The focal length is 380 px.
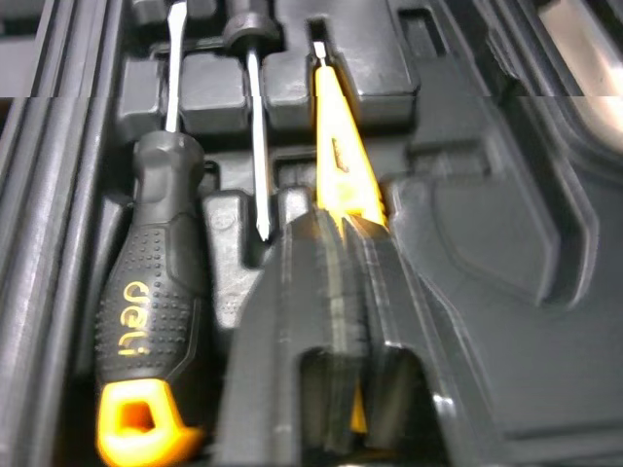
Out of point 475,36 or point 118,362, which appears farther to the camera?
point 475,36

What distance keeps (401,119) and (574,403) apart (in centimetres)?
9.1

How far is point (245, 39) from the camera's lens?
13.3 centimetres

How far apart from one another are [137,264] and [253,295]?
0.040 metres

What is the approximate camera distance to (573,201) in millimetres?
107

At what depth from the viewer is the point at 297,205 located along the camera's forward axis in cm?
10.6

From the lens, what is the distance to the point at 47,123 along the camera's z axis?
11.3 centimetres

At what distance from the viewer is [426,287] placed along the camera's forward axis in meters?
0.069

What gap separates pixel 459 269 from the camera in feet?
0.339

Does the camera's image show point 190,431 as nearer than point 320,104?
Yes

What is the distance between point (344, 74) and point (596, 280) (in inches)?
3.76

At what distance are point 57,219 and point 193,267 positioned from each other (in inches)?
1.52

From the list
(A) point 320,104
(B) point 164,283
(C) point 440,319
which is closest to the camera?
(C) point 440,319

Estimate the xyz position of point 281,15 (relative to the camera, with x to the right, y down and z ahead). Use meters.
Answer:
(-0.011, -0.079, 0.139)

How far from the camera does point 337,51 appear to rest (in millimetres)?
131

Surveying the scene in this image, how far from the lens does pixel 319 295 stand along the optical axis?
62mm

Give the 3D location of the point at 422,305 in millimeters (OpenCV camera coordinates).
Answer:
(18, 12, 63)

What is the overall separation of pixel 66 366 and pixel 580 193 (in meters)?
0.138

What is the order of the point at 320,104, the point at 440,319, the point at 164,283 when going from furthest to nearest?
1. the point at 320,104
2. the point at 164,283
3. the point at 440,319

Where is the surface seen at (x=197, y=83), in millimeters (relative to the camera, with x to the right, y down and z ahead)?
(-38, -49, 126)

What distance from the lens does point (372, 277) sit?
6.5 cm

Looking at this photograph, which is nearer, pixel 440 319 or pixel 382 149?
pixel 440 319
